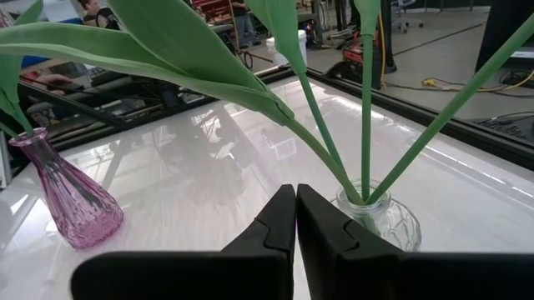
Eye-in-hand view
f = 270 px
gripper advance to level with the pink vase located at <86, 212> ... 0.178 meters
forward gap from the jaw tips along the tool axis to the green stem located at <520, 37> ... 0.013 meters
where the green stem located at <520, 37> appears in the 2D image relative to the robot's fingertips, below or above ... above
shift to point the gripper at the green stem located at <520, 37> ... right by 0.083 meters / up by 0.061 meters
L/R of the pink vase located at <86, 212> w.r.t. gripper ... left
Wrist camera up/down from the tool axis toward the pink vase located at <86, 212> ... down
